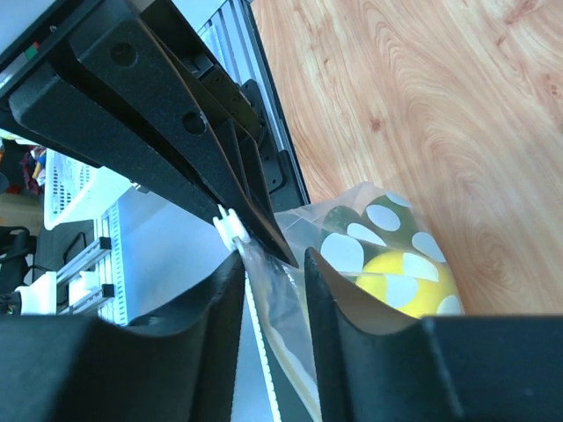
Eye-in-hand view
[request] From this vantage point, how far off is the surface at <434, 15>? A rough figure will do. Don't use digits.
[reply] thirty-eight centimetres
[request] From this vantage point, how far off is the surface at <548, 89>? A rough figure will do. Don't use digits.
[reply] thirty centimetres
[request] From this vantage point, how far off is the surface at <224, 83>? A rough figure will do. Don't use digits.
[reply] seventeen centimetres
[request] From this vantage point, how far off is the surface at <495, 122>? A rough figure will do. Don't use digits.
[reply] thirty-two centimetres
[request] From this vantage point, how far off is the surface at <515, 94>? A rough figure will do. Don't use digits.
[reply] thirty-two centimetres
